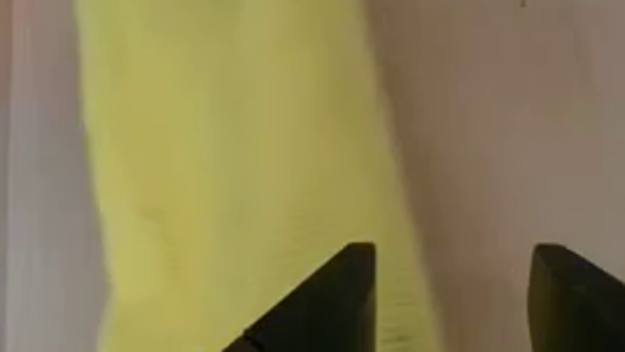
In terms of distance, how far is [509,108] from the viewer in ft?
0.610

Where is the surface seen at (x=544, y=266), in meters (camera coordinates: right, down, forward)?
(0.032, 0.012, 0.101)

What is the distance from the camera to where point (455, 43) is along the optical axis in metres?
0.197

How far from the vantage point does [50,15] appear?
270 millimetres

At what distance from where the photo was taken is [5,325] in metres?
0.248

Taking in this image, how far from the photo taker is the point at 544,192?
178 millimetres

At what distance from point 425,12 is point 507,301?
0.080m

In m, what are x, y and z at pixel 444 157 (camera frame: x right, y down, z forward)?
(0.034, -0.005, 0.191)

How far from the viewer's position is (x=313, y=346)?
0.240 feet

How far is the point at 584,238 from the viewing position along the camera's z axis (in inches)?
6.74

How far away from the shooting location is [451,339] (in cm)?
18.1

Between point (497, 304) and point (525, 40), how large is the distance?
6.7 centimetres

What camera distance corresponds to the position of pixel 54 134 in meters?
0.257

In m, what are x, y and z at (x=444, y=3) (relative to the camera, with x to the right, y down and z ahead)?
(0.036, -0.047, 0.201)

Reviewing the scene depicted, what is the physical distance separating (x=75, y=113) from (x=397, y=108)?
0.371 ft
